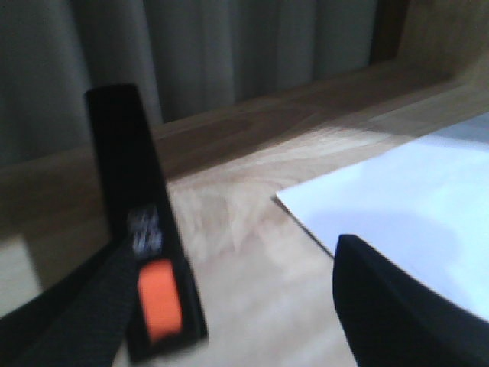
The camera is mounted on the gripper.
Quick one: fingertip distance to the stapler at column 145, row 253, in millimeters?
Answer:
Estimated at 100 mm.
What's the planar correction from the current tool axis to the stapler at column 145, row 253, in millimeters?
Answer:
The gripper should go 47 mm to the left and 48 mm down.
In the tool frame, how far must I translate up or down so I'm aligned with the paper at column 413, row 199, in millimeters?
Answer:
The up/down move of the end effector in its own frame that lines it up with the paper at column 413, row 199 is 61 mm down.
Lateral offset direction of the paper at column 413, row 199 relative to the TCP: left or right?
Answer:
Right, I think.
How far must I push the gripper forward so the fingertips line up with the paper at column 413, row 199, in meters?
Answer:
0.163 m or so.
